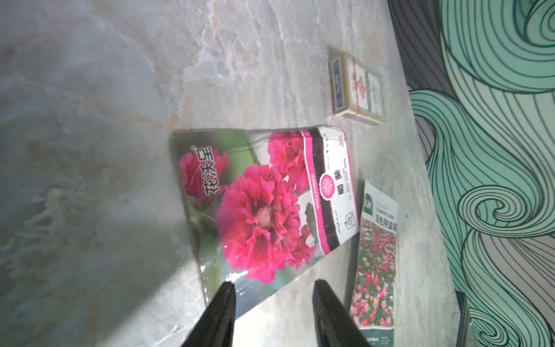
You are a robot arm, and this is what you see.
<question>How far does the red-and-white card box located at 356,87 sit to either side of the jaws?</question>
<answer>3.6 in right</answer>
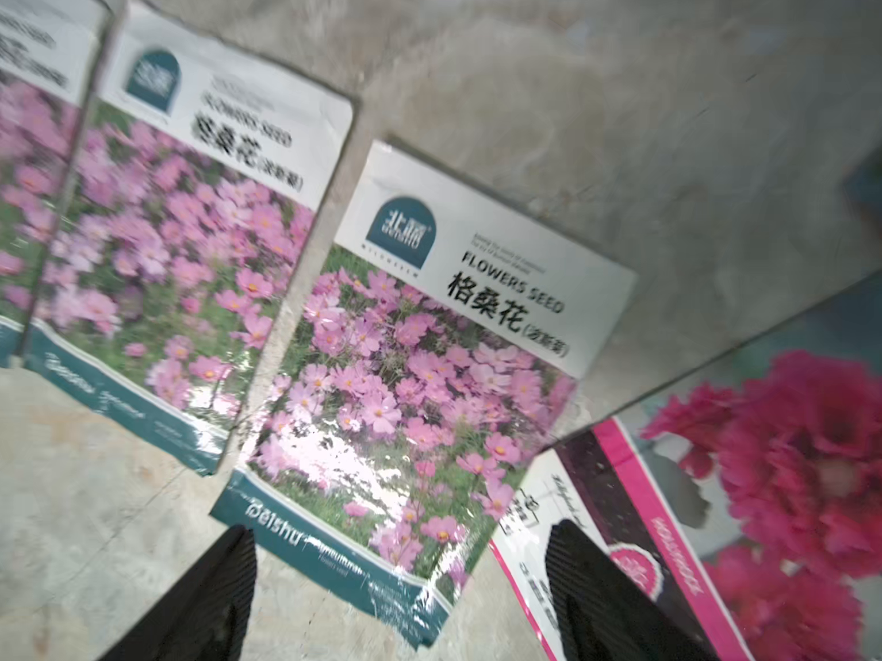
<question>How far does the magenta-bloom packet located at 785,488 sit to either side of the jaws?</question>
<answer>5.8 in right</answer>
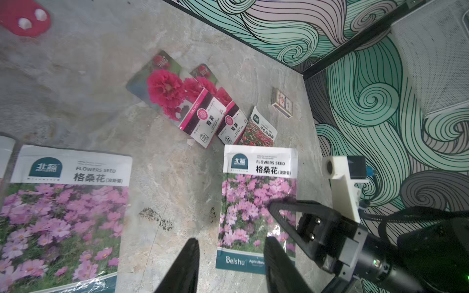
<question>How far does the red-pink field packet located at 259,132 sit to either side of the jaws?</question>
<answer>3.0 in right</answer>
